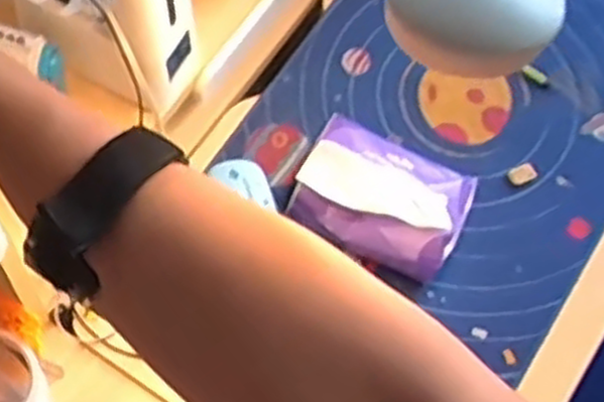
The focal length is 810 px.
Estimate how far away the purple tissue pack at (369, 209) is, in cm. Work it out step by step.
Edges: (301, 164), (458, 239)
True size ≈ 16.5 cm
Size in the image = sqrt((458 - 301)^2 + (239 - 164)^2) = 174 px
Depth = focal length * true size / size in the image = 810 * 16.5 / 174 = 76.8 cm
